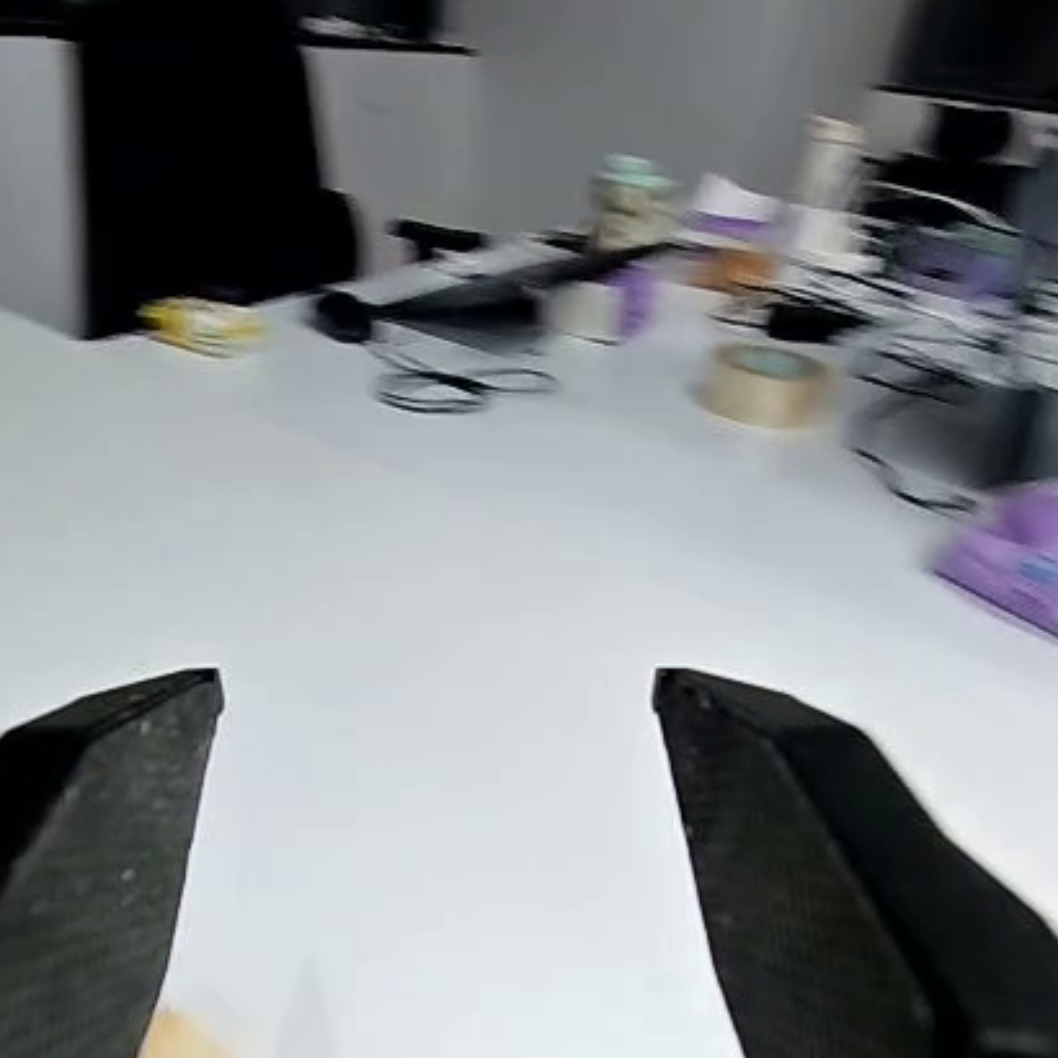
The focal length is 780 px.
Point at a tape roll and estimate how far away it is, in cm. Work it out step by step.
Position in the image: (770, 388)
Edges: (712, 372), (821, 403)
Apparent span = √((821 − 712)² + (403 − 372)²) = 113 px
Physical span ≈ 10.4 cm
Depth = focal length × physical span / apparent span = 780 × 10.4 / 113 = 71.8 cm
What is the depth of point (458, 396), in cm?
73.5
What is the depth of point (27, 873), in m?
0.061
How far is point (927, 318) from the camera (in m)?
1.032
